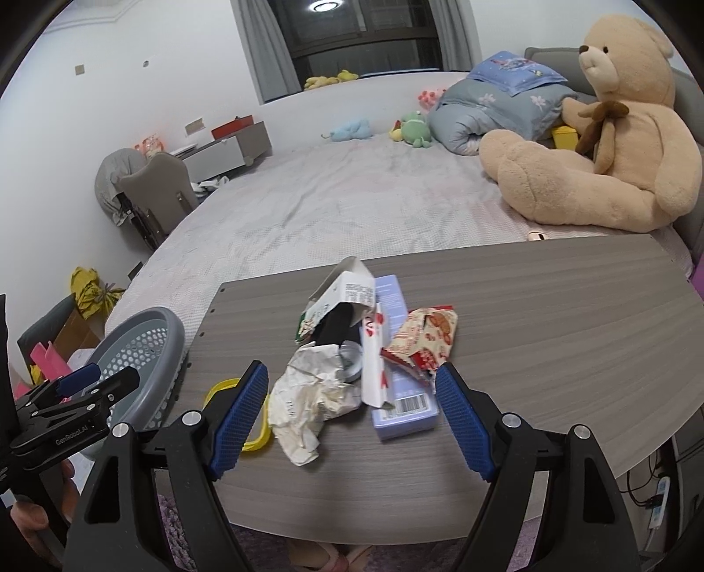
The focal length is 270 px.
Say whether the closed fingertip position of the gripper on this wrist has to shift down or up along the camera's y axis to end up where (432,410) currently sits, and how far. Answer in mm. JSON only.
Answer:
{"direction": "down", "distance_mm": 40}

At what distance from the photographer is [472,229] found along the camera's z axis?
0.53 meters

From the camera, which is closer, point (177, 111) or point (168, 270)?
point (168, 270)

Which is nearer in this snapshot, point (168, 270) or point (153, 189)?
point (168, 270)

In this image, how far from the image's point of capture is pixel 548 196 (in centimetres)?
42.7

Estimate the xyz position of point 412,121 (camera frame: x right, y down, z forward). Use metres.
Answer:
(0.297, -0.858, 1.118)

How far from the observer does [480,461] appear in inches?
2.48

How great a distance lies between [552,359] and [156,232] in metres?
1.81

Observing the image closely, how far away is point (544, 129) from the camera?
0.68 m

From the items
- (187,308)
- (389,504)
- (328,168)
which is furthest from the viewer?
(328,168)

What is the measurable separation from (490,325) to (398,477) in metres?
0.16

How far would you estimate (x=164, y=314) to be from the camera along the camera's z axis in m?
0.32

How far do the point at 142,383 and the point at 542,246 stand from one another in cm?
69.7

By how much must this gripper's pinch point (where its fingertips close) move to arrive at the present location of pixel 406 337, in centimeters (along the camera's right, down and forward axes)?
(3.6, -0.7, 5.2)

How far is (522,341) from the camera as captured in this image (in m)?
0.21

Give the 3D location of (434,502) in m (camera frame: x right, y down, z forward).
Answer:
(0.056, 0.142, 0.137)

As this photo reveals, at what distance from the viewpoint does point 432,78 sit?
1206mm

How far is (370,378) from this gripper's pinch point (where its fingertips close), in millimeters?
52

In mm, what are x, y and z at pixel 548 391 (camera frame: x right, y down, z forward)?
(163, 81, 170)

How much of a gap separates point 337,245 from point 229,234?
399 millimetres

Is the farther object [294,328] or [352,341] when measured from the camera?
[294,328]

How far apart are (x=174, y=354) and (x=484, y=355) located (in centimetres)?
32.5

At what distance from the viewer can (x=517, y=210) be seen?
52.7 cm

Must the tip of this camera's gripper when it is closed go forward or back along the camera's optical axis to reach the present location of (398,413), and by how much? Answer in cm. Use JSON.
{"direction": "forward", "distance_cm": 3.6}

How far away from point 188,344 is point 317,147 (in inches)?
58.53

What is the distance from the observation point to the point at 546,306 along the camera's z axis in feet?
0.76

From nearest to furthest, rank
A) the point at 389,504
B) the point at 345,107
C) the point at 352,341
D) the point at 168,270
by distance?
1. the point at 389,504
2. the point at 352,341
3. the point at 168,270
4. the point at 345,107
